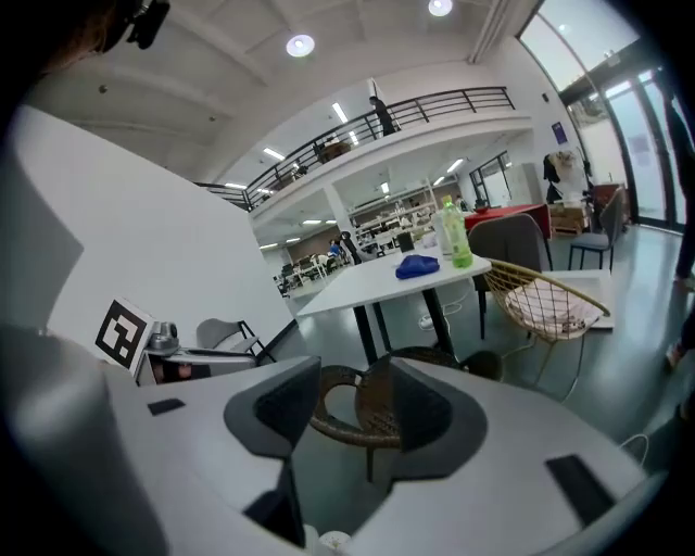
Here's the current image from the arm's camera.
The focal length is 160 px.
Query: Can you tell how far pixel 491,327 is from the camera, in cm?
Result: 100.5 cm.
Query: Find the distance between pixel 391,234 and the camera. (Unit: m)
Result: 3.585 m.
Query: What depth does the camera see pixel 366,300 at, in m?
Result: 0.524 m.
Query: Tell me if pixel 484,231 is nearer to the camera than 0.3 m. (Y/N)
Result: N.
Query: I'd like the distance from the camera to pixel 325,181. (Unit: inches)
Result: 134.9 in.
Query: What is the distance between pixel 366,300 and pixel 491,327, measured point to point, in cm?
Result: 117.4 cm.
